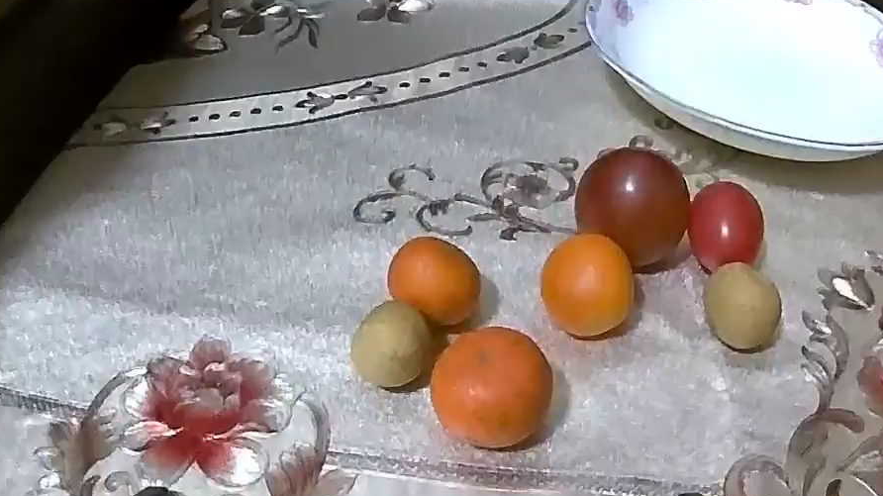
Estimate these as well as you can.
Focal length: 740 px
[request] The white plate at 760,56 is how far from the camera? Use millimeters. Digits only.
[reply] 341
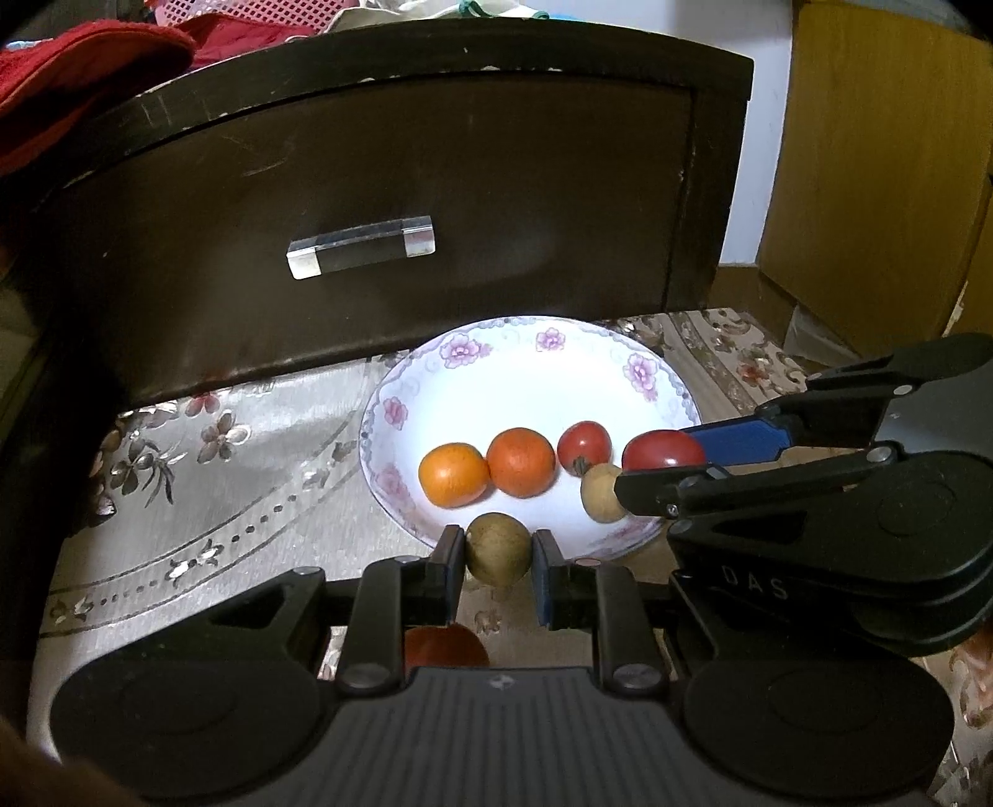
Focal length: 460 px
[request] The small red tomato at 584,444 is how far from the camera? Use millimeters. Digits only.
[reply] 231
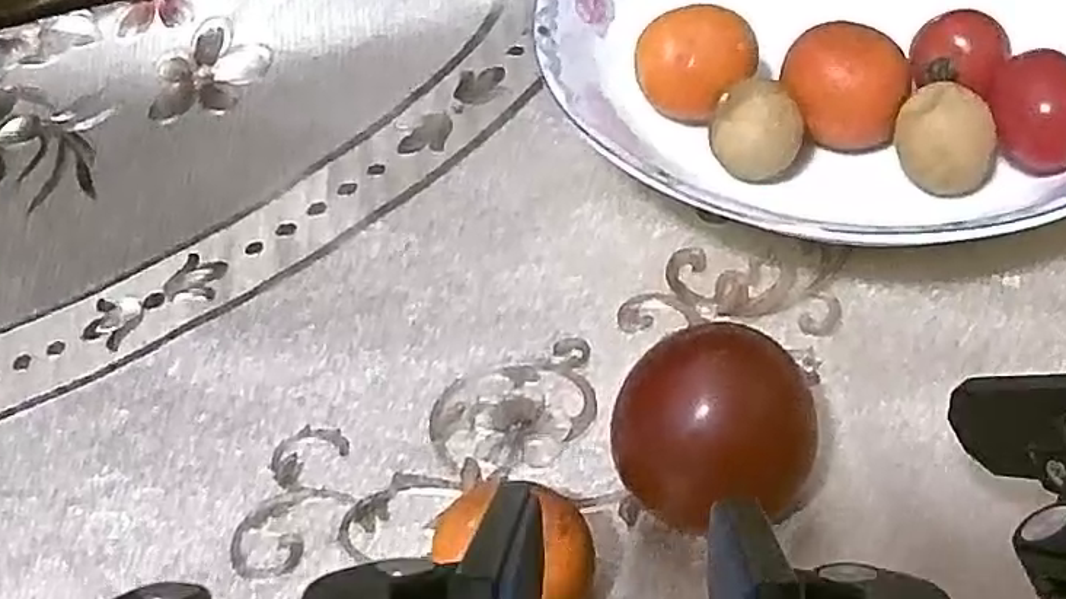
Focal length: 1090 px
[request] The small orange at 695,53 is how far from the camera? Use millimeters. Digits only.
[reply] 279
